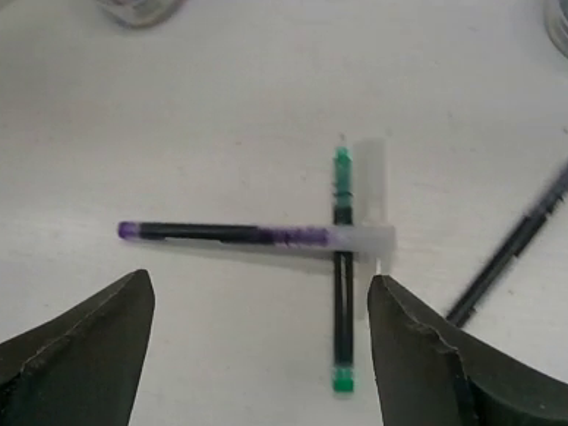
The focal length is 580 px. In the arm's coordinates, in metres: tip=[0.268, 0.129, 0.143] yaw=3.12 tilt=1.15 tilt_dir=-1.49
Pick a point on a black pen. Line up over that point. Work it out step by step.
Black pen: pixel (527, 227)
Spot straight below the gripper: (327, 327)
Gap right in the picture ≈ 0.093 m
Gap up in the picture ≈ 0.044 m
Picture right, in the arm's axes = (cos(yaw), sin(yaw)) = (cos(3.12), sin(3.12)) = (-1.000, 0.022)
Picture up, in the arm's axes = (-sin(yaw), cos(yaw)) = (-0.022, -1.000)
Move = gap right · picture right + gap up · picture up = 0.093 · (-1.000, 0.022) + 0.044 · (-0.022, -1.000) = (-0.094, -0.042) m
Goal = tip + move = (0.268, 0.129) + (-0.094, -0.042) = (0.174, 0.087) m
Length of the move = √((-0.094)² + (-0.042)²) = 0.103 m
Already lined up (within 0.02 m)? 0.103 ≥ 0.02, so no
